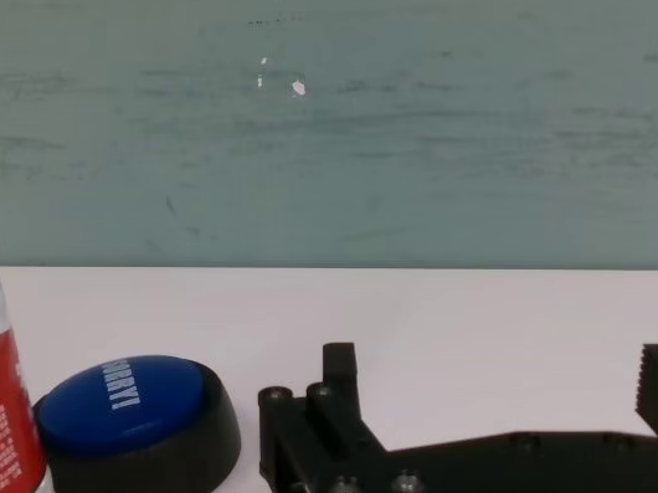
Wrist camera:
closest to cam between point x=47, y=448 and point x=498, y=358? Point x=47, y=448 is closer.
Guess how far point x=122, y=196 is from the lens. 54.3 cm.
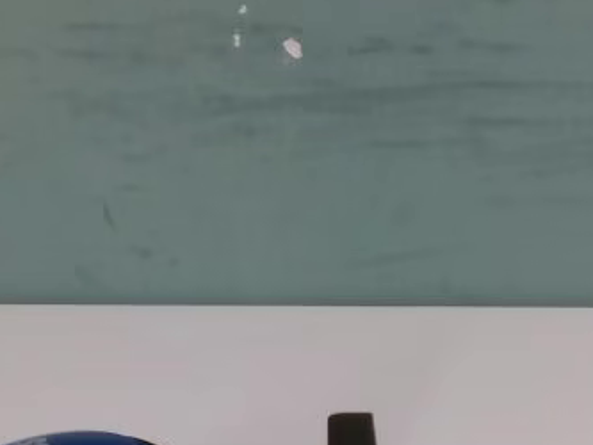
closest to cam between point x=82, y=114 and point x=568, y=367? Point x=568, y=367 is closer.
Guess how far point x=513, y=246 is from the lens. 48.5 cm.
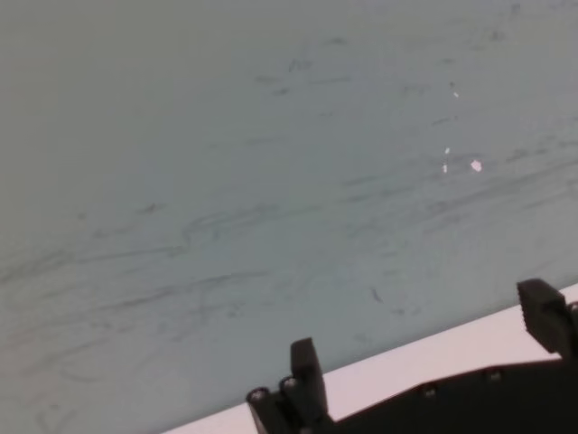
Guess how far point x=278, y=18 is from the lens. 37.3 cm.
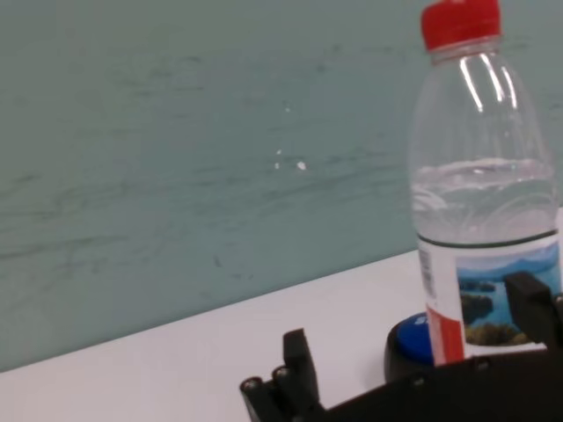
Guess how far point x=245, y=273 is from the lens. 53.7 cm.
